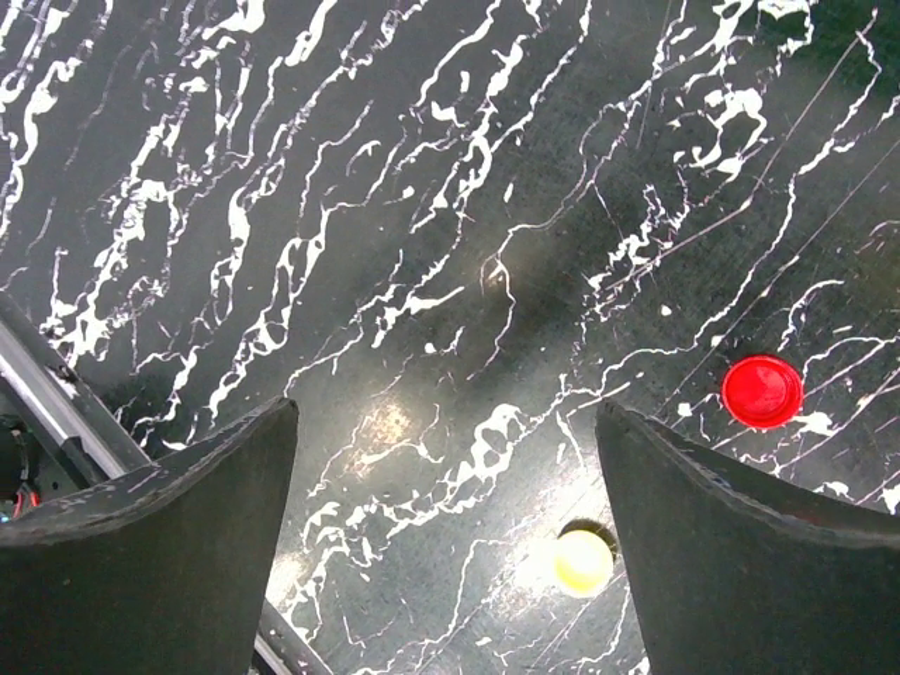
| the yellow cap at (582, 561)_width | 2.9 centimeters |
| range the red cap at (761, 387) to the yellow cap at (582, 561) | 12.0 centimeters |
